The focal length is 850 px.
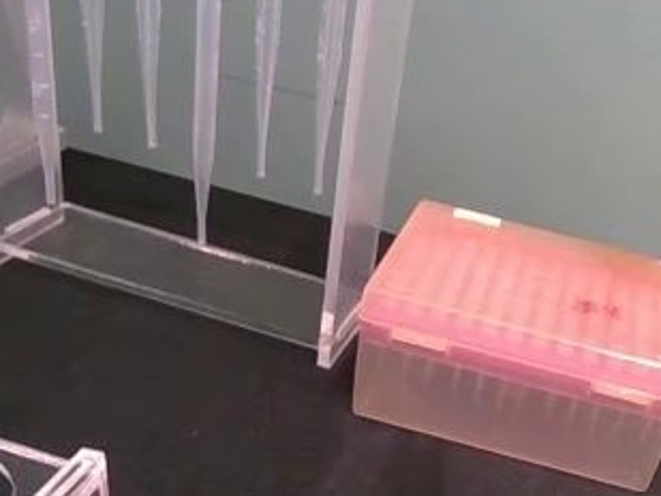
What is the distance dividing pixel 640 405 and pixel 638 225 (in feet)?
1.60

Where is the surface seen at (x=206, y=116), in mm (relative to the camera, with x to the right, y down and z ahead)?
(-45, -49, 333)

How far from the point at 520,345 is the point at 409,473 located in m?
0.06

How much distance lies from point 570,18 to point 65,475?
1.950 feet

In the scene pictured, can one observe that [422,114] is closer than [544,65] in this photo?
No

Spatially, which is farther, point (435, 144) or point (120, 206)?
point (435, 144)

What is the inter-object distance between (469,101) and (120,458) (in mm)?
518

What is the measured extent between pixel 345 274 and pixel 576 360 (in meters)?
0.10

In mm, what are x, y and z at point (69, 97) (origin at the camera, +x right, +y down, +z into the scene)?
(-249, -144, 874)

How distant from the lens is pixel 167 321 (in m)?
0.35

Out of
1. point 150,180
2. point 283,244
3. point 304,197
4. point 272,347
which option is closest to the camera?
point 272,347

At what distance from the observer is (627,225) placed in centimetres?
72.6

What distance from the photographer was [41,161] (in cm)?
37.8

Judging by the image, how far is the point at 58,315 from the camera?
13.64 inches

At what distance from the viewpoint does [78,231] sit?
1.289ft

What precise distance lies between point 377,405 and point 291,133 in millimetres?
502

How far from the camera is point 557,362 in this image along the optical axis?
27.3 cm

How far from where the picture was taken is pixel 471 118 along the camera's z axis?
2.394ft

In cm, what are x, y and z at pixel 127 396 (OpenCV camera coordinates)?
(-7.1, 5.3, 30.6)

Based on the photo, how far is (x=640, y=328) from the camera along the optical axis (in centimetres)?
28.1

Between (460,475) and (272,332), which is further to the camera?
(272,332)

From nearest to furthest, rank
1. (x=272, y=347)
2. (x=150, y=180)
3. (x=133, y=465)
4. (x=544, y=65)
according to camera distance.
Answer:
1. (x=133, y=465)
2. (x=272, y=347)
3. (x=150, y=180)
4. (x=544, y=65)

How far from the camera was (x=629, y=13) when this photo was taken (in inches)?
25.28
